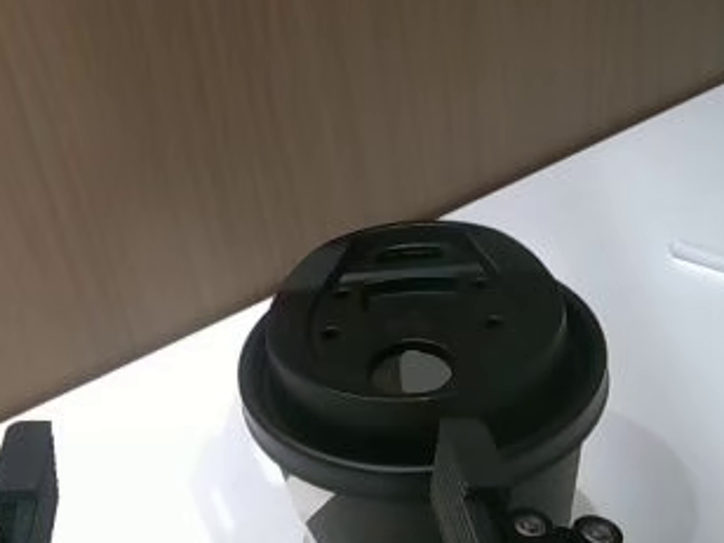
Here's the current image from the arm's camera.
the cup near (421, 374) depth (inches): 8
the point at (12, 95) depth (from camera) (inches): 13
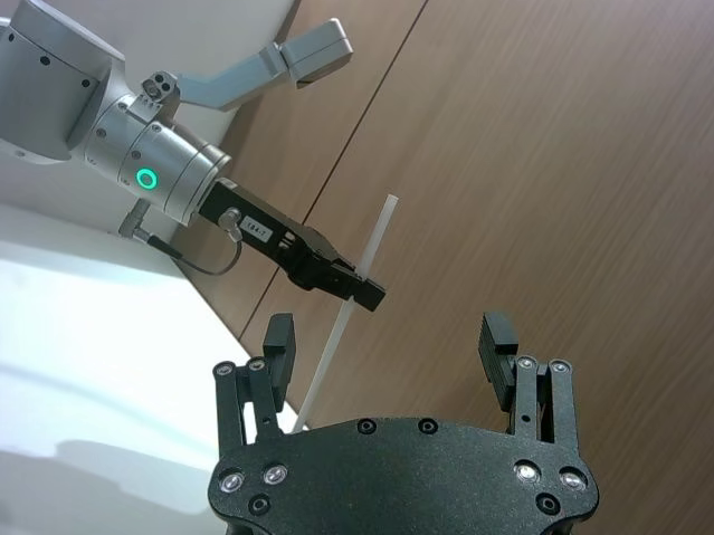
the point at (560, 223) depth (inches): 19
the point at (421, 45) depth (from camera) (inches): 28
